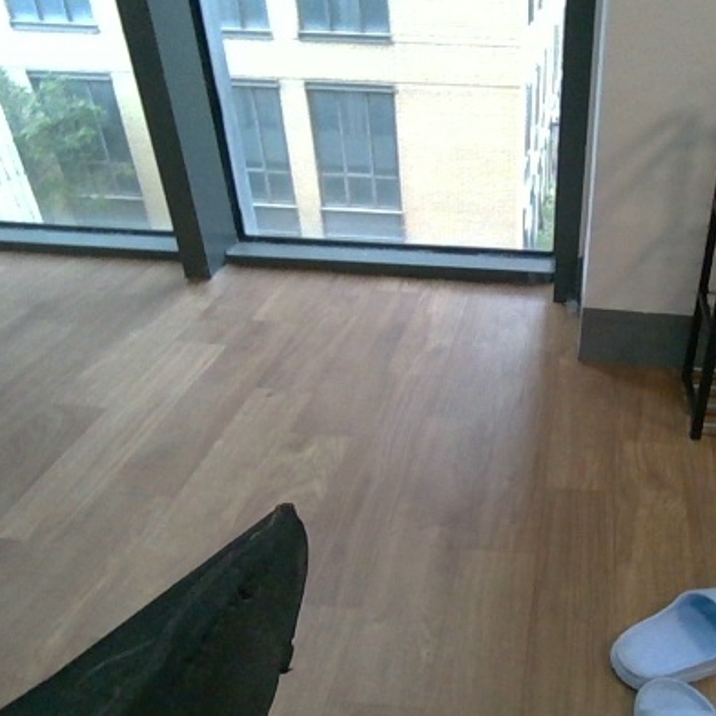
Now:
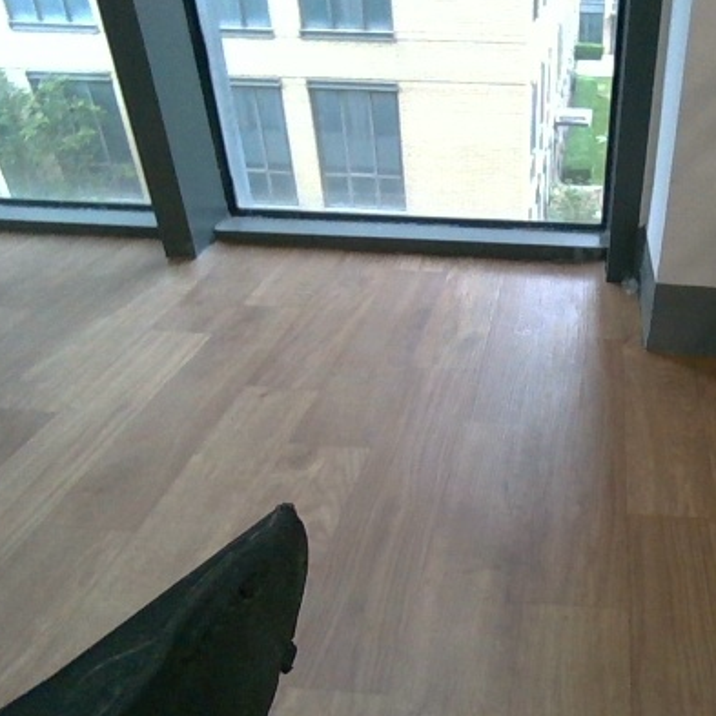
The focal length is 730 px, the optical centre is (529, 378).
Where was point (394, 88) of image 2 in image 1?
[391, 90]
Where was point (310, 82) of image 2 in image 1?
[308, 84]
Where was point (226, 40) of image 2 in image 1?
[227, 42]
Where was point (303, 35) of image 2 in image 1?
[301, 37]
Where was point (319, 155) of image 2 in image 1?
[317, 155]
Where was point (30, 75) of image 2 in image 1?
[30, 74]
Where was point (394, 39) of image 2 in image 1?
[391, 41]
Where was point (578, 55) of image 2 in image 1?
hidden
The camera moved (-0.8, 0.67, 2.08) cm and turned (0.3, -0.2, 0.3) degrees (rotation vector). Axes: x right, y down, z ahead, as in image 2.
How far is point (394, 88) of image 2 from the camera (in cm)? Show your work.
Match in image 1: (391, 90)
Lens distortion: small
Corrected for the turn = (391, 90) rotated by (-0.3, 0.2, -0.3) degrees = (392, 95)
Parallax in y = 95 - 88 = 7 px, too small to triangulate
Depth ≈ 155.1 cm
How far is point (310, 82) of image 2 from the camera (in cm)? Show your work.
Match in image 1: (308, 84)
Lens distortion: small
Corrected for the turn = (308, 84) rotated by (-0.3, 0.2, -0.3) degrees = (310, 90)
Parallax in y = 90 - 82 = 8 px, too small to triangulate
Depth ≈ 156.6 cm
